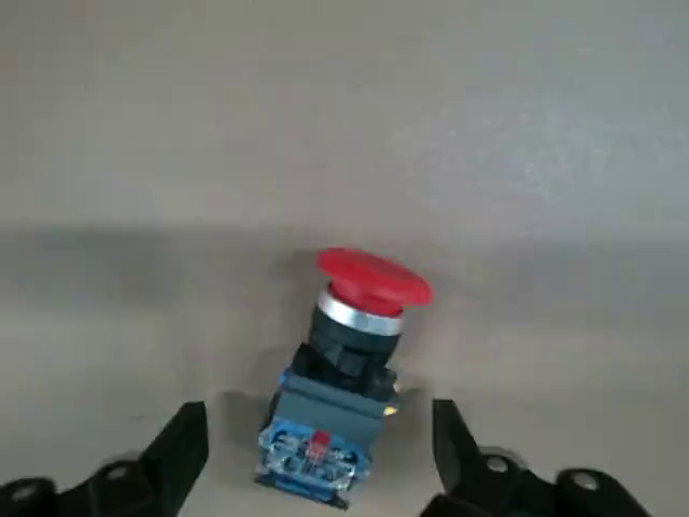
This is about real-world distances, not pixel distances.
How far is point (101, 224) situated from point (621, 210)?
0.618 feet

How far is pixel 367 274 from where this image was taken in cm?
12.4

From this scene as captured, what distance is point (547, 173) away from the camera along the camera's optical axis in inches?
5.83

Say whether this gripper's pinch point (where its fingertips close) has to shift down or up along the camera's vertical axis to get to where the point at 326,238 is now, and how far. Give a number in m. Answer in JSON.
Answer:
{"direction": "up", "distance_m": 0.062}

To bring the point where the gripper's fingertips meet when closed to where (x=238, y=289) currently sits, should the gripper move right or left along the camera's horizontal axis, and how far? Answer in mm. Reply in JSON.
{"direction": "left", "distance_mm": 31}

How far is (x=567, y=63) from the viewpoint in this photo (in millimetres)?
144

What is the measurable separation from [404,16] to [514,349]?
0.411ft

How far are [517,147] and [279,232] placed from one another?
9.0 centimetres

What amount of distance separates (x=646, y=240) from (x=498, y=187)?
0.058 metres

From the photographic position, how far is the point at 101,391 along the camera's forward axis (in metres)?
0.158

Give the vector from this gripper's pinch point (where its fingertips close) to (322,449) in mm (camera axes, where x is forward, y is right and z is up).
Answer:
(-26, 1, -4)

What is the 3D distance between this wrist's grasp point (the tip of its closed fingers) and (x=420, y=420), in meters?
0.038

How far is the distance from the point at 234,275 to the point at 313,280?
2.9 centimetres

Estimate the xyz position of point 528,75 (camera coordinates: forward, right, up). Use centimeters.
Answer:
(14.4, 6.3, 6.4)

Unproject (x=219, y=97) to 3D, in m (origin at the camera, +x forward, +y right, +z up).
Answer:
(0.145, -0.044, 0.057)

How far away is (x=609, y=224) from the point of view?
0.150 meters

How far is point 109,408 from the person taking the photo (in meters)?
0.159

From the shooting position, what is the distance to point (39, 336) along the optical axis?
0.156 m

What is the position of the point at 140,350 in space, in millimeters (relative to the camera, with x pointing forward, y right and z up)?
(156, -77, -34)

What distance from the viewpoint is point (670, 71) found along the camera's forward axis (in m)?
0.144

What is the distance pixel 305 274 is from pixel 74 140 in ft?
0.311

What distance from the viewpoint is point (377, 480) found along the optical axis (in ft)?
0.529
